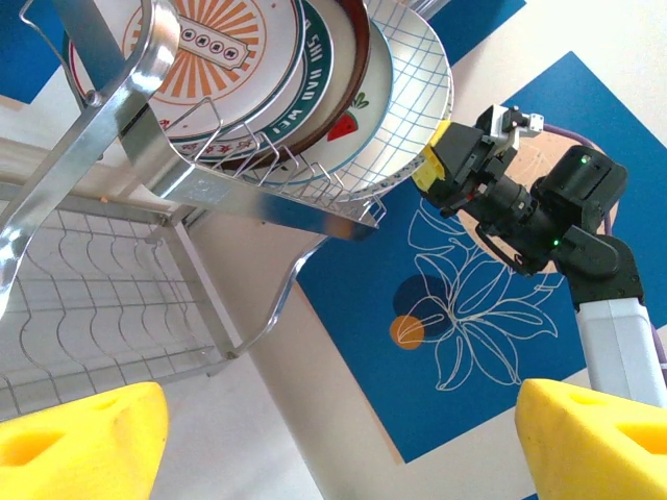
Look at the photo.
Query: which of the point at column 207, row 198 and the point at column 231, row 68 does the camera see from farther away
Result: point at column 231, row 68
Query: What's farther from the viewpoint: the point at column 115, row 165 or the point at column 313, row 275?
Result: point at column 313, row 275
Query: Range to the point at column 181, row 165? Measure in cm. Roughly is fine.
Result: 23
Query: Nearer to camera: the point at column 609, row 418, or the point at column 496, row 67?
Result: point at column 609, row 418
